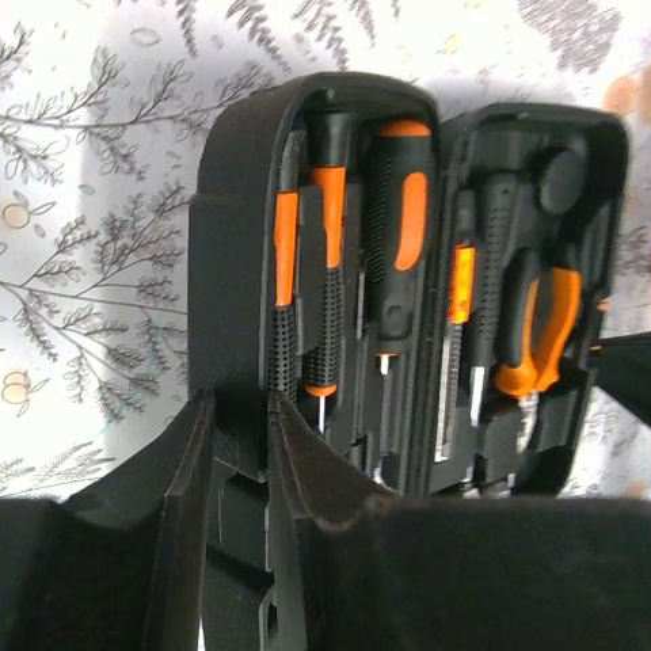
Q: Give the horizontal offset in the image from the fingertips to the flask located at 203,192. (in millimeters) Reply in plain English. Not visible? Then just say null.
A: null
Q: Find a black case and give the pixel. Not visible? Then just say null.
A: 223,244
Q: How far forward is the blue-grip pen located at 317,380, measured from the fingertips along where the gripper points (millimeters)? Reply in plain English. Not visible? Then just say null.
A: null
